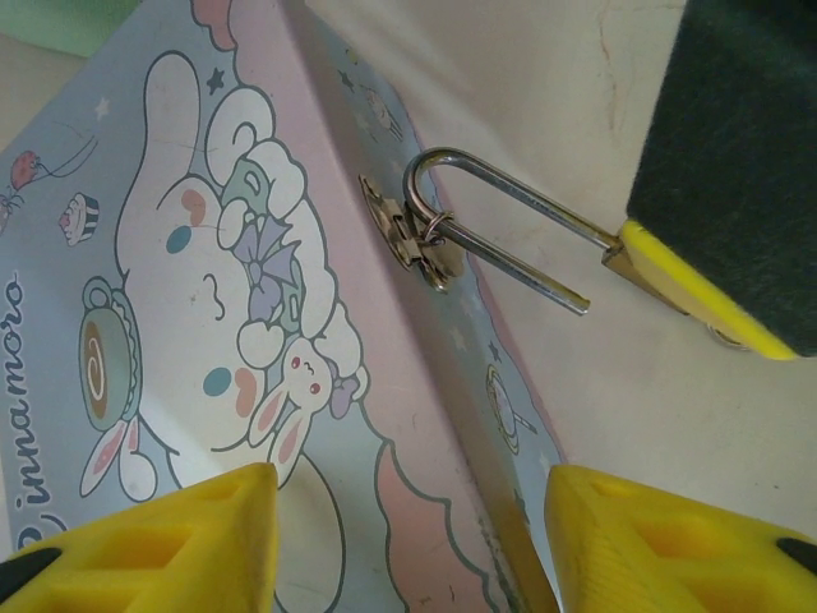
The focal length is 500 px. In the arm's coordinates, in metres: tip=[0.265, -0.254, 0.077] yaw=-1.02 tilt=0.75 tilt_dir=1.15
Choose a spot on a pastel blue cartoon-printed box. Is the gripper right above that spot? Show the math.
Pastel blue cartoon-printed box: pixel (192, 281)
Where the gripper would land: (418, 490)
Gap right in the picture ≈ -0.043 m
Gap up in the picture ≈ 0.041 m
Picture right, in the arm's axes = (cos(yaw), sin(yaw)) = (cos(-1.02), sin(-1.02)) = (0.523, -0.852)
Picture up, in the arm's axes = (-sin(yaw), cos(yaw)) = (0.852, 0.523)
Move = gap right × picture right + gap up × picture up = -0.043 × (0.523, -0.852) + 0.041 × (0.852, 0.523) = (0.012, 0.058) m
Target = tip + move = (0.265, -0.254) + (0.012, 0.058) = (0.277, -0.196) m
Distance to move = √(0.012² + 0.058²) = 0.059 m
Lined up (within 0.02 m)? 0.059 ≥ 0.02, so no
